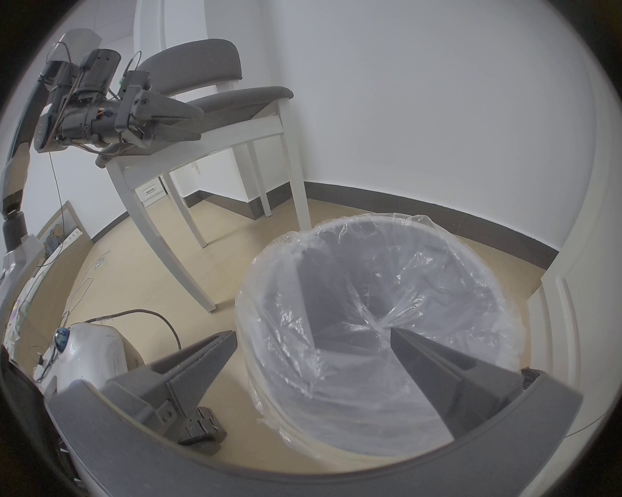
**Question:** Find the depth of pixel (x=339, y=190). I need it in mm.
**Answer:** 726 mm

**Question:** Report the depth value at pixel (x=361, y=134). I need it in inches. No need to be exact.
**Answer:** 21 in

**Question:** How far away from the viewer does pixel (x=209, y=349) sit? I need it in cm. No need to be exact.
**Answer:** 6 cm

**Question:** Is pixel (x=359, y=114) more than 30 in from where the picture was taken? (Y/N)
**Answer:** N

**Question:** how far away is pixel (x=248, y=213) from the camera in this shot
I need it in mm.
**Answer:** 786 mm

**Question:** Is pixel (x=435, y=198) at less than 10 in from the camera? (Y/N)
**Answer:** N

